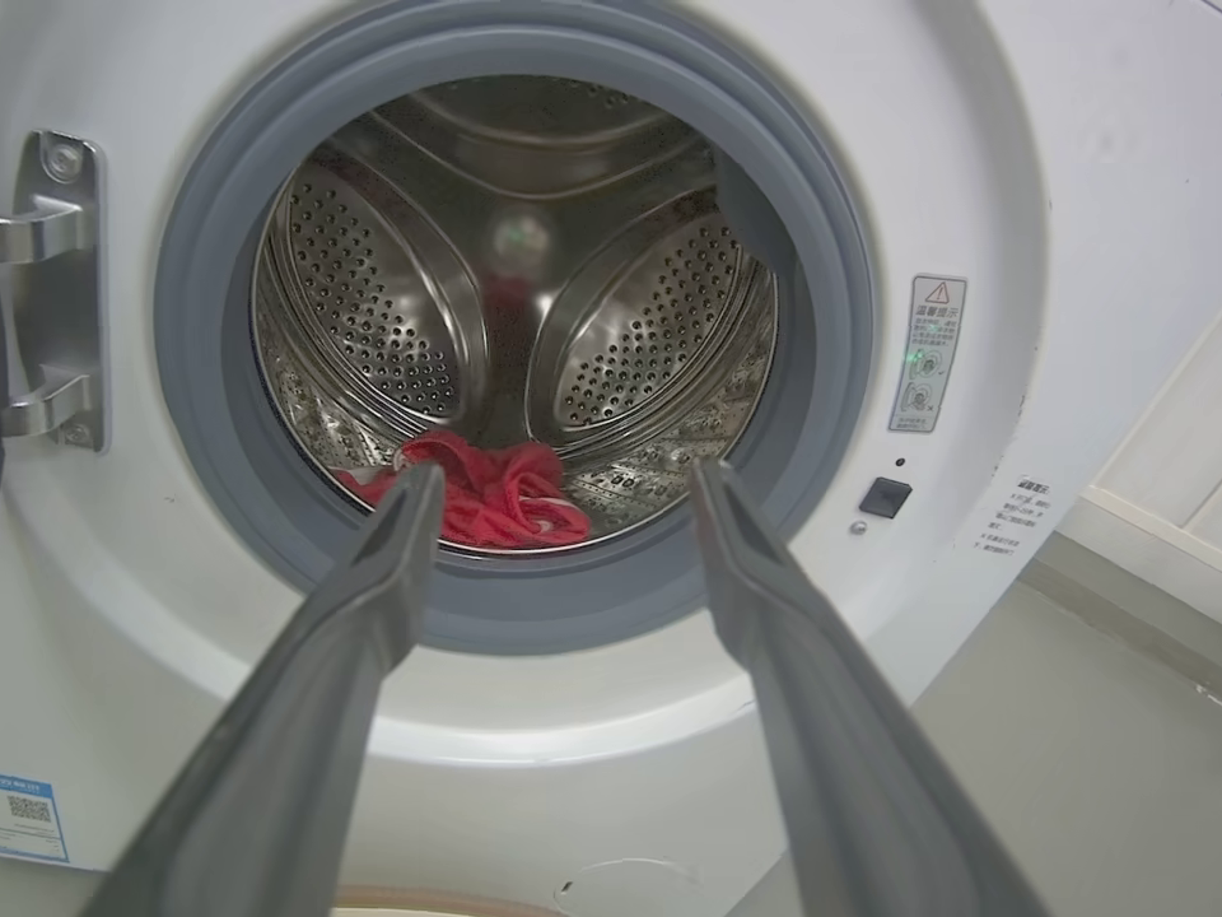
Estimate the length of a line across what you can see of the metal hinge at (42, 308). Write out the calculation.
Actual size ≈ 12.3 cm
Endpoints: (38, 131), (46, 433)
Size in pixels = √((46 − 38)² + (433 − 131)²) = 302 px
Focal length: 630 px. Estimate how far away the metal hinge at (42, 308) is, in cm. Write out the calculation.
Distance from the camera = focal length × actual size / size in pixels = 630 × 12.3 / 302 = 25.7 cm
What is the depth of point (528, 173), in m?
0.605
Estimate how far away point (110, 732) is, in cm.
37.5
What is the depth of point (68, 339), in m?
0.273
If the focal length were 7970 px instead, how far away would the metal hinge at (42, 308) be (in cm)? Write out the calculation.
Distance from the camera = focal length × actual size / size in pixels = 7970 × 12.3 / 302 = 324.6 cm
